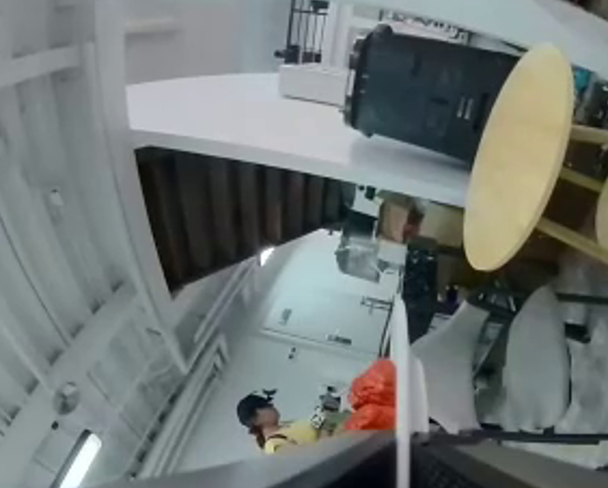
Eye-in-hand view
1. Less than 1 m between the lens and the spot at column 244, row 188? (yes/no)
no
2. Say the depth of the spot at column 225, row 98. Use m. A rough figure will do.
2.63 m
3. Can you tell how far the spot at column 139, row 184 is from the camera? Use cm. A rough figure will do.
215 cm
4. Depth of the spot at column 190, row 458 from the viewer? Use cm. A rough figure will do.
293 cm
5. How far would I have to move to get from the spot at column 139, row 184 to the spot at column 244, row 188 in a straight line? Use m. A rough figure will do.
0.97 m
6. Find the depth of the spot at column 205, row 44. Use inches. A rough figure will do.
242 in
